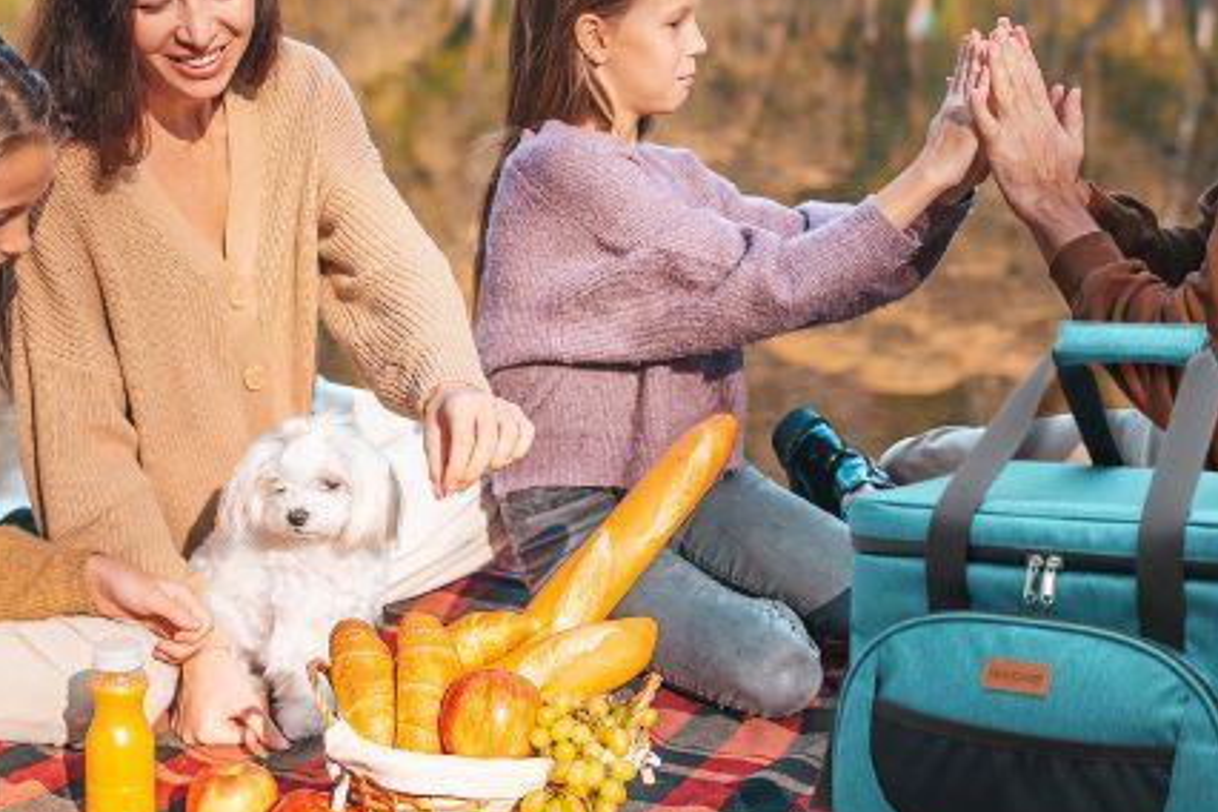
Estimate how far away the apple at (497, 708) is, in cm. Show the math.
Edge pixels: (441, 713), (540, 712)
Real size: about 9.9 cm
Size in pixels = sqrt((540 - 441)^2 + (713 - 712)^2) = 99 px
Focal length: about 2310 px
Depth = focal length * real size / size in pixels = 2310 * 9.9 / 99 = 231.0 cm
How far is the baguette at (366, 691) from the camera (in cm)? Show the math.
Edge pixels: (362, 621), (364, 739)
Real size: about 12.3 cm
Size in pixels = sqrt((364 - 362)^2 + (739 - 621)^2) = 118 px
Depth = focal length * real size / size in pixels = 2310 * 12.3 / 118 = 240.8 cm
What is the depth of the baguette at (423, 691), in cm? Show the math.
Edge pixels: (426, 613), (428, 754)
Real size: about 14.6 cm
Size in pixels = sqrt((428 - 426)^2 + (754 - 613)^2) = 141 px
Depth = focal length * real size / size in pixels = 2310 * 14.6 / 141 = 239.2 cm
